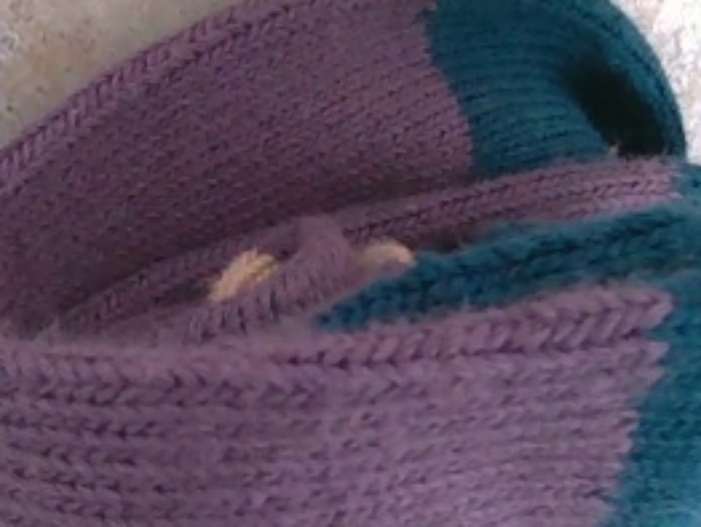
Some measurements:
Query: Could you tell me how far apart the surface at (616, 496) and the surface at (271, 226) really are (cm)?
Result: approximately 4.1 centimetres
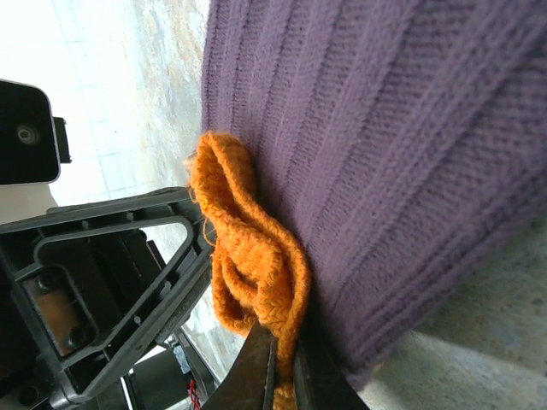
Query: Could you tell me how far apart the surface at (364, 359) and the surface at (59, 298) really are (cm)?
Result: approximately 9.7 centimetres
